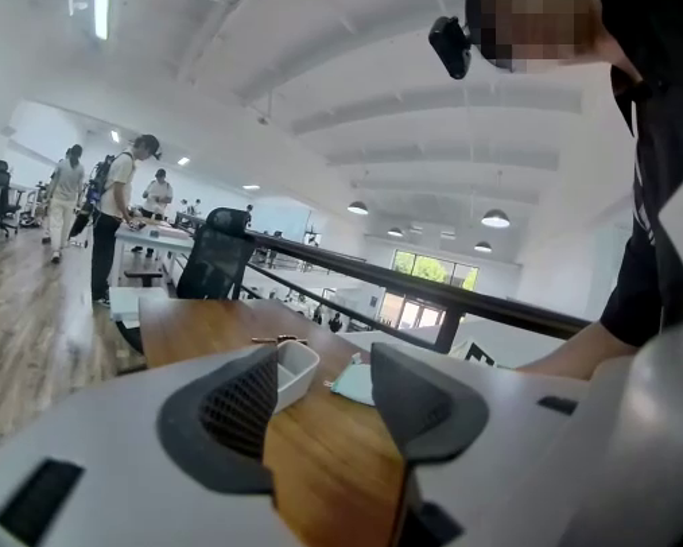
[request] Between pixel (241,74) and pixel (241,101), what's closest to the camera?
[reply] pixel (241,74)
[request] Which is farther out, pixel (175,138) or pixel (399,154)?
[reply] pixel (399,154)
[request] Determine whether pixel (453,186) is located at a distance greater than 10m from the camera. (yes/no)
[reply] No
